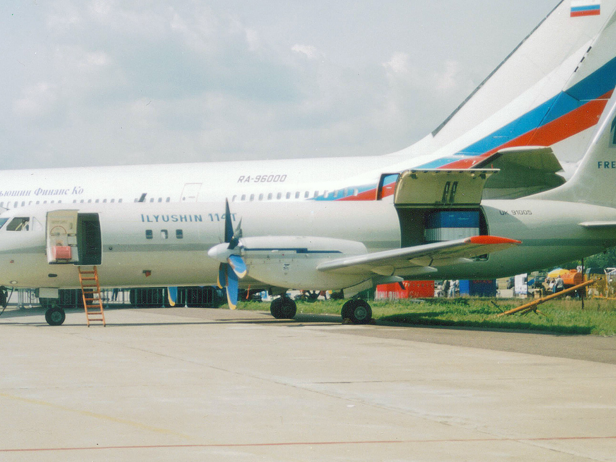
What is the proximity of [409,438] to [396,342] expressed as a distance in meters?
9.31

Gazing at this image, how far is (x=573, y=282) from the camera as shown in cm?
4808

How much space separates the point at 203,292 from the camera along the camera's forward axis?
36887 mm

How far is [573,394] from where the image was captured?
8843 mm

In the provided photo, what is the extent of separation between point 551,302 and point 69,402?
27.3m

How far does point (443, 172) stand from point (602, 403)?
13.4 meters

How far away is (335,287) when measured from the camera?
70.9ft

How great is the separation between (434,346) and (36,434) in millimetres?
9993

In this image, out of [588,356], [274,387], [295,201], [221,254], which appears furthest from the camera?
[295,201]

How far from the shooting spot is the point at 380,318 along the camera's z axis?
79.4 ft

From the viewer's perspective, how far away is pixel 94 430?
21.9 ft

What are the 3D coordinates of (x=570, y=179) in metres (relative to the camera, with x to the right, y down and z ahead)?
(8.87, -1.75, 23.75)

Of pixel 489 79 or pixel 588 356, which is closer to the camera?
pixel 588 356

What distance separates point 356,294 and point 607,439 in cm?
1587

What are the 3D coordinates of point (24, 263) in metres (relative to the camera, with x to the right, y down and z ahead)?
(-8.55, 0.98, 21.49)

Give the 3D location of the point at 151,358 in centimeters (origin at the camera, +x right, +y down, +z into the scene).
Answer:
(-282, 230, 1280)

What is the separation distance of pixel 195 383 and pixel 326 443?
3.99 m

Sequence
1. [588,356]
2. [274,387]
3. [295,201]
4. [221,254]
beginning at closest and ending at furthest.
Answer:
[274,387]
[588,356]
[221,254]
[295,201]

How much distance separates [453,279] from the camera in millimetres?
23754

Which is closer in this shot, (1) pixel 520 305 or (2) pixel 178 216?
(2) pixel 178 216

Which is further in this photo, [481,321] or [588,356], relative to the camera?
[481,321]

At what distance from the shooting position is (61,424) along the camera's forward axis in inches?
275

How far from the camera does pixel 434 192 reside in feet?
72.3
